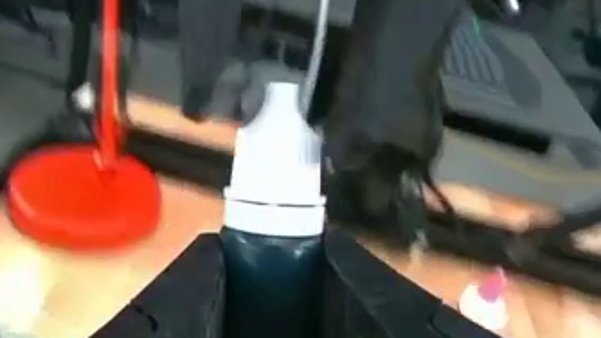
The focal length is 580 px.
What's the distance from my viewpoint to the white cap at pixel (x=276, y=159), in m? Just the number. 0.102
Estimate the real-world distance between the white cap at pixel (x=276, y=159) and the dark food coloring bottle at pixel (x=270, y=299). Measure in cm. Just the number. 2.4
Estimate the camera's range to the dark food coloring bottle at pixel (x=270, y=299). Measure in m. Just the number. 0.096
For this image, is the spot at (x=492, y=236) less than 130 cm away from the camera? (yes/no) Yes
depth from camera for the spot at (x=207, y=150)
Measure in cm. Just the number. 68.6
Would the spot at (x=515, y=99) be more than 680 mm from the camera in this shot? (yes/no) Yes
